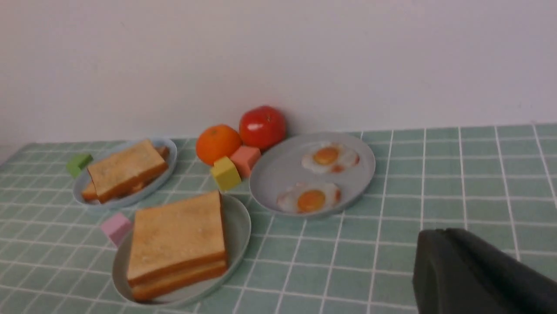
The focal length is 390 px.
What distance is there between the spot at pixel column 11, row 45 and the spot at pixel column 262, row 230?
(A) 105.6cm (B) 20.4cm (C) 61.0cm (D) 35.3cm
Answer: (C) 61.0cm
What's the range from the camera to the spot at pixel column 261, row 32?
(A) 93.0cm (B) 58.7cm
Answer: (B) 58.7cm
Looking at this photo, is the spot at pixel column 531, row 54 farther from the camera than the spot at pixel column 330, row 124?
(A) Yes (B) No
Answer: (B) No
Quick sanity check: the spot at pixel column 85, row 44 more than 200cm out from the camera?
(A) Yes (B) No
Answer: (B) No
Taking depth into account, what's the distance between the spot at pixel column 85, row 44 and the spot at pixel column 531, row 54?
(A) 184.3cm (B) 113.0cm (C) 69.3cm (D) 42.5cm
Answer: (C) 69.3cm
The spot at pixel column 262, row 230 is how far from the camera?
(A) 53.1cm (B) 28.4cm
Answer: (A) 53.1cm
